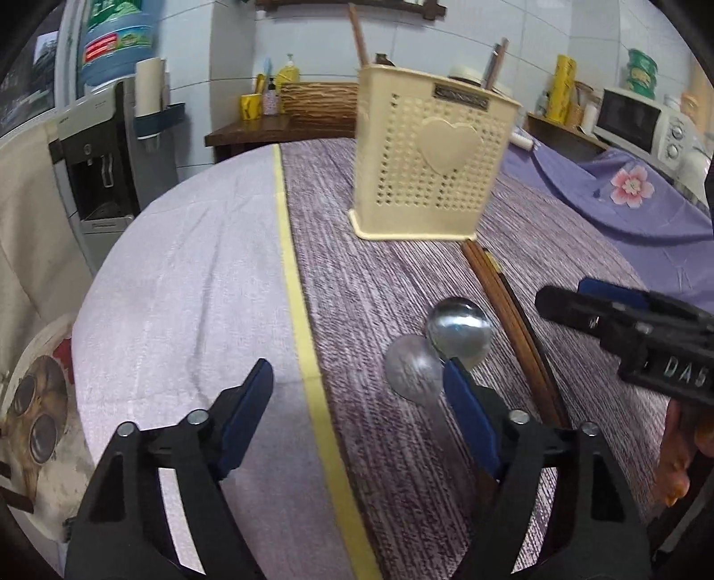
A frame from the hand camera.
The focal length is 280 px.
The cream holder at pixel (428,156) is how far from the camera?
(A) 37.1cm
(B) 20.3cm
B
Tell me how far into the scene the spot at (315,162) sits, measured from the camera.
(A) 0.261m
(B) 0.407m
B
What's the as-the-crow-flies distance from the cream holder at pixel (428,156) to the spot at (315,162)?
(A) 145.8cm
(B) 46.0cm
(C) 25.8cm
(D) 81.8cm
C
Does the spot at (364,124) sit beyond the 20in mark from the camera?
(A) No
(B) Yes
A
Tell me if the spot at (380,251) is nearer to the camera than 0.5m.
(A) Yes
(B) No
A
